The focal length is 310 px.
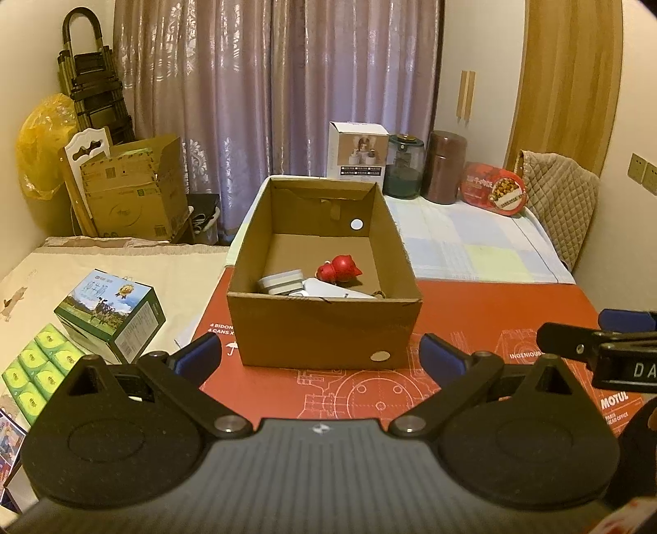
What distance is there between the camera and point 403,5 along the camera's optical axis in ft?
3.717

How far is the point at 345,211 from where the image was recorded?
61.6cm

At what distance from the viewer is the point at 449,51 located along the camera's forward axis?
1.155 meters

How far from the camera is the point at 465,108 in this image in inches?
41.96

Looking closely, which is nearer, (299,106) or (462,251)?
(462,251)

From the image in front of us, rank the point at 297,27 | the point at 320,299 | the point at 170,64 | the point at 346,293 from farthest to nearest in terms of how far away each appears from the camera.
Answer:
1. the point at 170,64
2. the point at 297,27
3. the point at 346,293
4. the point at 320,299

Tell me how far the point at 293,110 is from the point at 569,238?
4.742 ft

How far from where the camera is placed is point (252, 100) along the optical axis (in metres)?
1.512

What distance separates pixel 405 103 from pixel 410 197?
989 millimetres

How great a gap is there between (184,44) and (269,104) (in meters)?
0.632

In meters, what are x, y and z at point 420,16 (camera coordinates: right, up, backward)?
(0.527, 1.303, -1.181)

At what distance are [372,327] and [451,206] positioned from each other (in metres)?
0.615

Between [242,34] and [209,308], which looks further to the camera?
[242,34]

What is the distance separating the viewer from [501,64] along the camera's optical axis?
74.9cm

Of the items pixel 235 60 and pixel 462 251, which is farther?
pixel 235 60

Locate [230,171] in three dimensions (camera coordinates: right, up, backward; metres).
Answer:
(-0.553, 0.546, -1.762)

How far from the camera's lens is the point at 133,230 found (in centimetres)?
114.2

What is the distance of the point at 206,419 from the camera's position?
2.37 inches

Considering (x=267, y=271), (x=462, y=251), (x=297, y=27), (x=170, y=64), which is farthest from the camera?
(x=170, y=64)

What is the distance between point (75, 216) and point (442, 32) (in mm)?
2095

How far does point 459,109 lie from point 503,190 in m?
0.589

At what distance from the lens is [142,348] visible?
693 mm

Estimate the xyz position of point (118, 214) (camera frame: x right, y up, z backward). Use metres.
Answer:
(-0.868, 0.200, -1.093)
